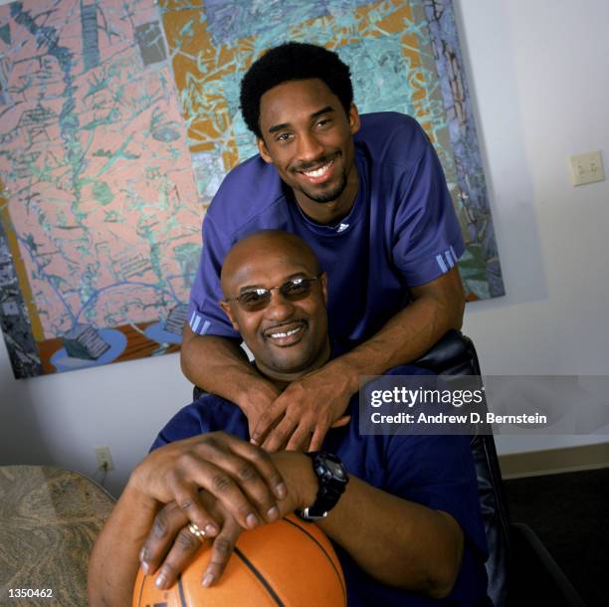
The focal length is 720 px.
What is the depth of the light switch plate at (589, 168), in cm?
273.2
